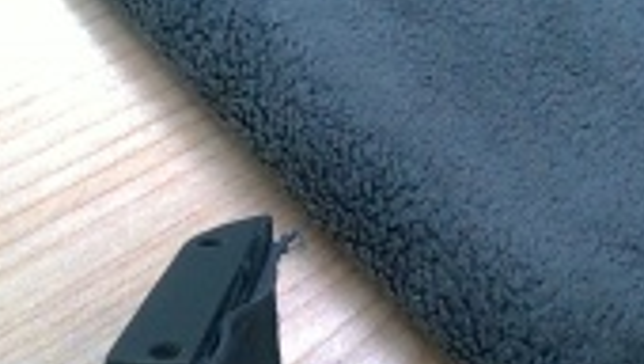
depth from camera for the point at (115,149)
approx. 14.4 cm

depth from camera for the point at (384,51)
approx. 14.4 cm

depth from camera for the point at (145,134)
approx. 14.6 cm

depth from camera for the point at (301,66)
approx. 13.7 cm

